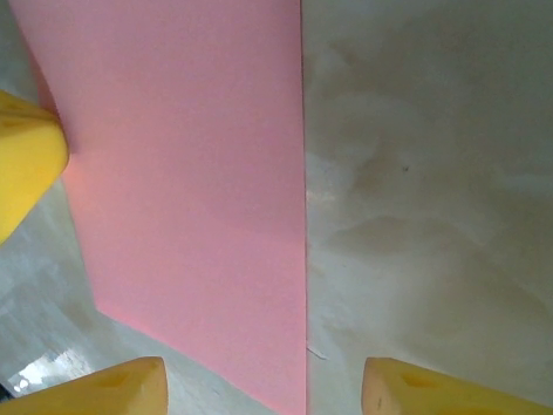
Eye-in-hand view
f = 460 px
which one closer to camera, the point at (327,360) or the point at (298,108)?
Answer: the point at (298,108)
which one closer to camera, the point at (349,326) or the point at (432,182)?
Answer: the point at (432,182)
which one closer to camera, the point at (311,182) or the point at (26,305)?
Answer: the point at (311,182)
From the point at (26,305), how far is the point at (311,182)?
Answer: 21.9 cm
